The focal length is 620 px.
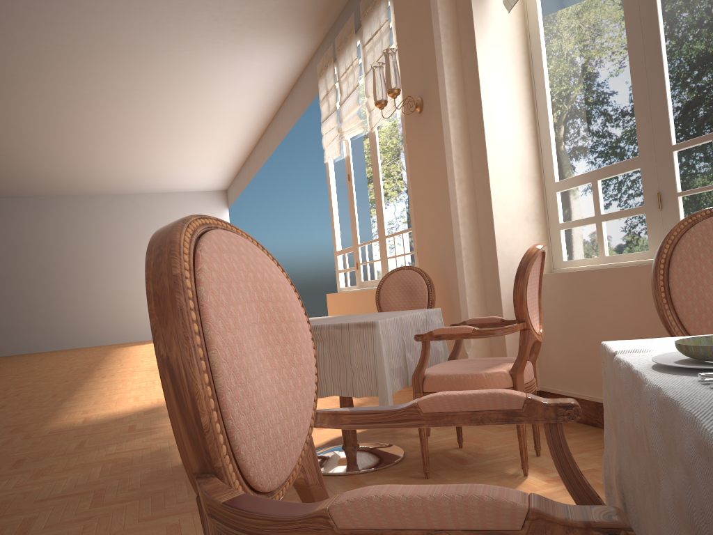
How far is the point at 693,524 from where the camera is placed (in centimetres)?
51

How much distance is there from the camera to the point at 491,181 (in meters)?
3.53

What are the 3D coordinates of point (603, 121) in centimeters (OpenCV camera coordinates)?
(125, -78, 314)

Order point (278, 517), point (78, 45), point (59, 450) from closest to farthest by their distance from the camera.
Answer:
point (278, 517), point (59, 450), point (78, 45)

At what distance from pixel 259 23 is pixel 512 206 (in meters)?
4.84

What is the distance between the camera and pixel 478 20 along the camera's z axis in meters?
3.56

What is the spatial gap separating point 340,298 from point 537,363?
3.78 metres

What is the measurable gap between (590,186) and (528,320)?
1.19 m

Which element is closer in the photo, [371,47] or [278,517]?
[278,517]

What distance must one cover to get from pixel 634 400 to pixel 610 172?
2.63m

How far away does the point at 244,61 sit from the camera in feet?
27.1

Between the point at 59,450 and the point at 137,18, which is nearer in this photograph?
the point at 59,450

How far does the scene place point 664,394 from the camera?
60 centimetres

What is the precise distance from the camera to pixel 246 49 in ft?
25.9

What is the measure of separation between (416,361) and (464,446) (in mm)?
565

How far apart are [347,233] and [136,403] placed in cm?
302

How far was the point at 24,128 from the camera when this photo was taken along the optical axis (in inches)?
403

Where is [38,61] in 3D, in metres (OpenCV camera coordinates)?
(-3.94, -2.64, 7.65)

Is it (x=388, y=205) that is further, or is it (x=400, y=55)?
(x=388, y=205)

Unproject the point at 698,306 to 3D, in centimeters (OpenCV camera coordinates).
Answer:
(81, 7, 146)

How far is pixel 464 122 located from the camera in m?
3.71

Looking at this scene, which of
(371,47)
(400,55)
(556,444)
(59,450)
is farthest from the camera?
(371,47)

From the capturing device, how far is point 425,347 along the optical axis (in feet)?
8.36
